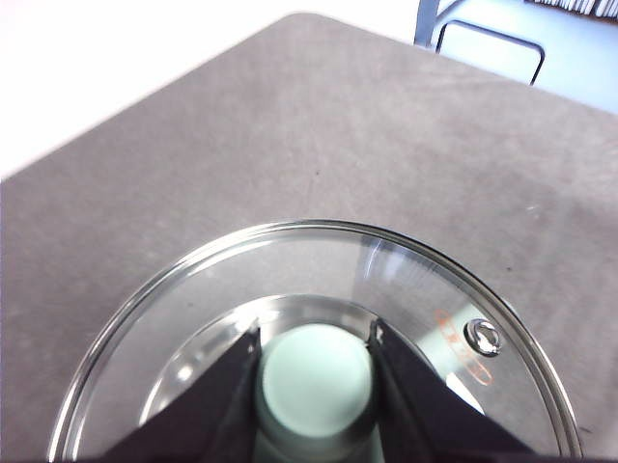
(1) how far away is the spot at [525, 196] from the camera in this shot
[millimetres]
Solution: ~526 millimetres.
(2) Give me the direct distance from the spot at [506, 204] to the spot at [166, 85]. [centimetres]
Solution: ~49.8 centimetres.
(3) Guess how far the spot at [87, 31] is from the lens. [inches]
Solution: ~19.9 inches.
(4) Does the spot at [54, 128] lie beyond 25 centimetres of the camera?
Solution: Yes.
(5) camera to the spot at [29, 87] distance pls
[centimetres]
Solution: ~48.1 centimetres.
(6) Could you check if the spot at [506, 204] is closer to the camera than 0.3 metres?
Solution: No.
